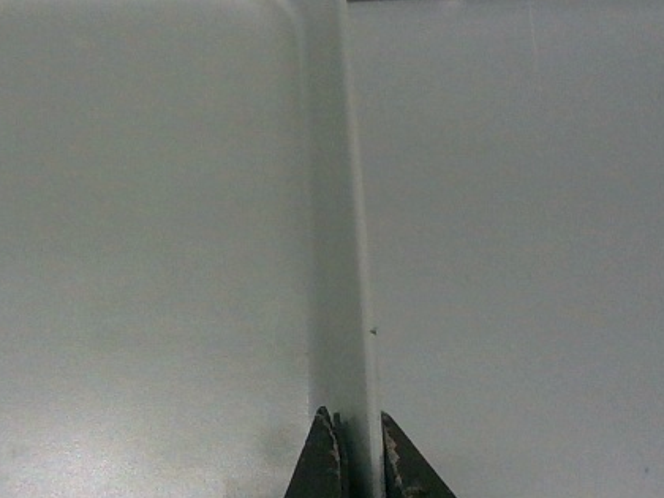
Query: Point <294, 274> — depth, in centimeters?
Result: About 12.0 cm.
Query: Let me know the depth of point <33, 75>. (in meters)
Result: 0.137 m, roughly.
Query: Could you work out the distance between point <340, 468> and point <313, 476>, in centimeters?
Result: I'd say 0.4 cm.
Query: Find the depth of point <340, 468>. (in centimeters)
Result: Somewhere near 8.1 cm.
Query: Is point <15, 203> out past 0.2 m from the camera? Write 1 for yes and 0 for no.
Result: 0
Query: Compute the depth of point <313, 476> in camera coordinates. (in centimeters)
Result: Roughly 8.1 cm from the viewpoint.
